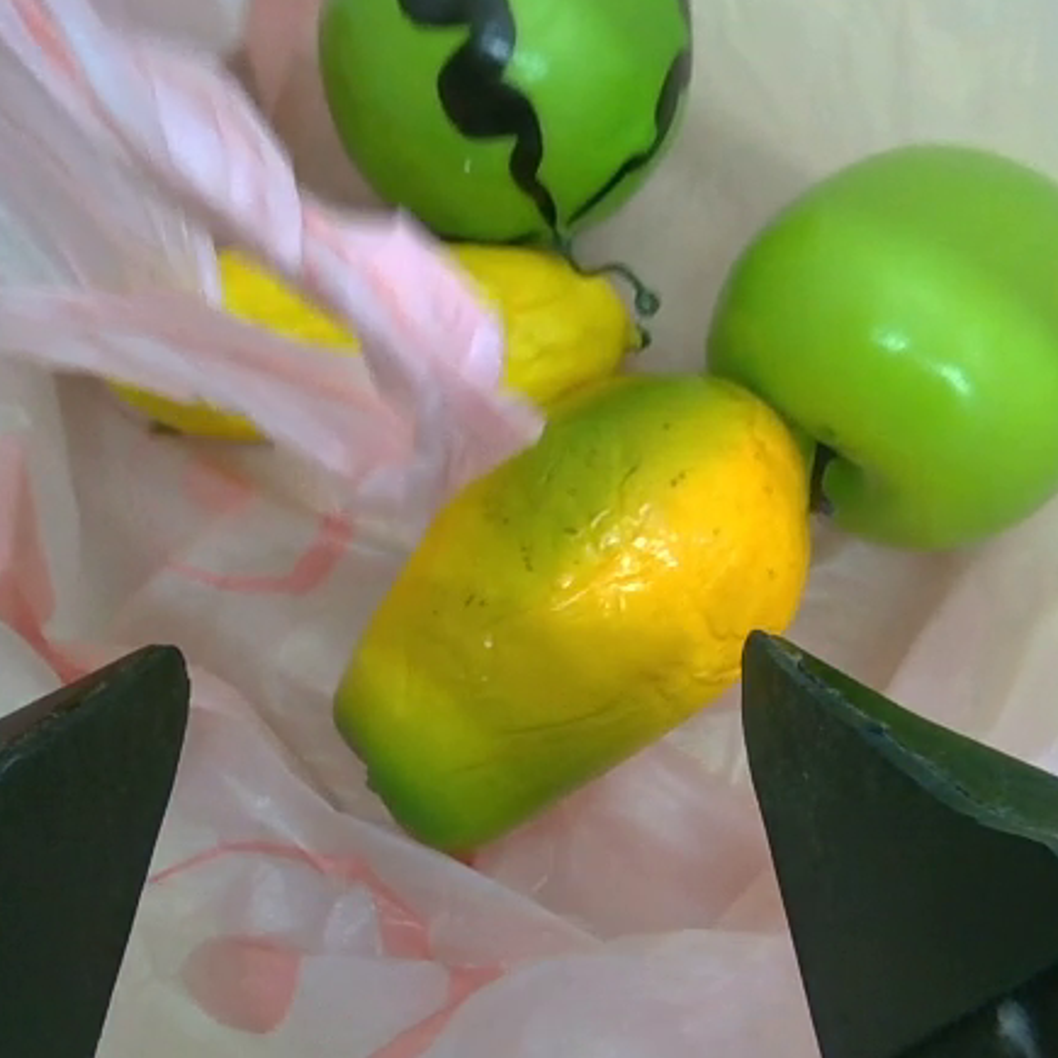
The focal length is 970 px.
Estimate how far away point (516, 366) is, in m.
0.196
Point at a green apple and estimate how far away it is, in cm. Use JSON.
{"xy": [930, 314], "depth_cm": 17.4}
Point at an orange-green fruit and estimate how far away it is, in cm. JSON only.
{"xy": [572, 606], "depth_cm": 17.0}
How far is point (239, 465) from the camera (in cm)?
24.2
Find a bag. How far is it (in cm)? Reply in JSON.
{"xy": [307, 915], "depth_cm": 22.4}
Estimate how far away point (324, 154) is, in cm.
25.5
